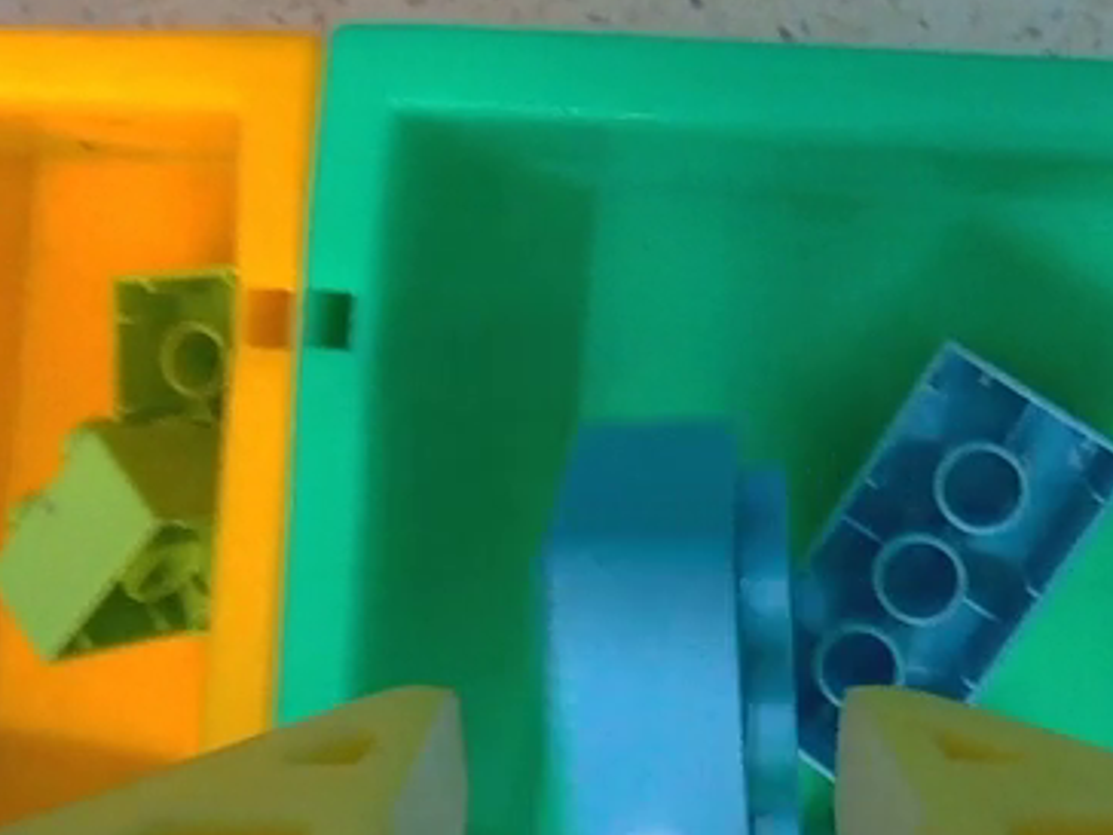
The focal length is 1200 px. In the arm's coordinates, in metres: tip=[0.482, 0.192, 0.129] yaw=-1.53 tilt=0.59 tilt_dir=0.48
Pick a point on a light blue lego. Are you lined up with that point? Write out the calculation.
Light blue lego: pixel (643, 717)
Going straight down, the gripper lands at: (672, 718)
Error right in the image ≈ -0.003 m
Error up in the image ≈ 0.000 m
Image right, in the arm's axes = (cos(yaw), sin(yaw)) = (cos(-1.53), sin(-1.53)) = (0.041, -0.999)
Image up, in the arm's axes = (-sin(yaw), cos(yaw)) = (0.999, 0.041)
Move = error right × image right + error up × image up = -0.003 × (0.041, -0.999) + 0.000 × (0.999, 0.041) = (0.000, 0.003) m
Target = tip + move = (0.482, 0.192) + (0.000, 0.003) = (0.482, 0.195) m
Length of the move = √(0.000² + 0.003²) = 0.003 m
Lined up (within 0.02 m)? 0.003 < 0.02, so yes
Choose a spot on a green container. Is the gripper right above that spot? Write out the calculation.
Green container: pixel (872, 81)
Going straight down, the gripper lands at: (672, 718)
Error right in the image ≈ 0.015 m
Error up in the image ≈ 0.059 m
Image right, in the arm's axes = (cos(yaw), sin(yaw)) = (cos(-1.53), sin(-1.53)) = (0.041, -0.999)
Image up, in the arm's axes = (-sin(yaw), cos(yaw)) = (0.999, 0.041)
Move = error right × image right + error up × image up = 0.015 × (0.041, -0.999) + 0.059 × (0.999, 0.041) = (0.060, -0.013) m
Target = tip + move = (0.482, 0.192) + (0.060, -0.013) = (0.542, 0.179) m
Length of the move = √(0.060² + (-0.013)²) = 0.061 m
Lined up (within 0.02 m)? 0.061 ≥ 0.02, so no
